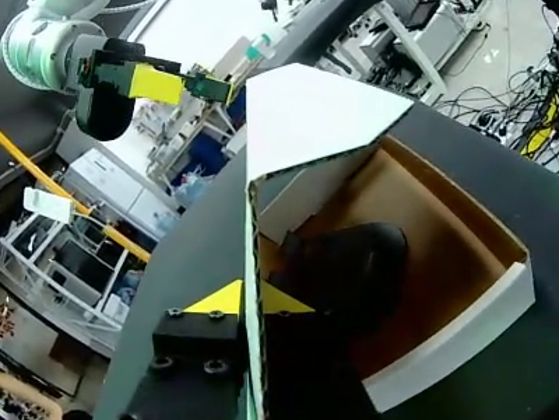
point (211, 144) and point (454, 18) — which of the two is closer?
point (454, 18)

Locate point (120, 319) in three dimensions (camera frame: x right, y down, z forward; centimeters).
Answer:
(-163.9, 122.3, 266.5)

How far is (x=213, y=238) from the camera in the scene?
458 mm

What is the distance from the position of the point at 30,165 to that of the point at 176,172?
3.925m

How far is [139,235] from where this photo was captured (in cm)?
389.4

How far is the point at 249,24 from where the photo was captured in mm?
3947

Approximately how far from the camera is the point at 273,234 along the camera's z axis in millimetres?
280

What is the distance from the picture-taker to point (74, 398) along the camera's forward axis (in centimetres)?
259.1

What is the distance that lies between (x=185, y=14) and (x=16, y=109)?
306.6 cm

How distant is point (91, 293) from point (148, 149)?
2970 mm

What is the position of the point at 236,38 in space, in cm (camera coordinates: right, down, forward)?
(-63.2, -268.3, 404.4)

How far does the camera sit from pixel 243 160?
61.1 centimetres

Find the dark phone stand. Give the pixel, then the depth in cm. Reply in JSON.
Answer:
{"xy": [350, 269], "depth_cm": 17.6}

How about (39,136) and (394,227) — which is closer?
(394,227)

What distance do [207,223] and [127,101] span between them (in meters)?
0.301

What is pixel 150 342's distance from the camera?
39.5 cm

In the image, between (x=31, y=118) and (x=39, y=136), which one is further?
(x=39, y=136)

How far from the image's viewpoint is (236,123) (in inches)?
171.04
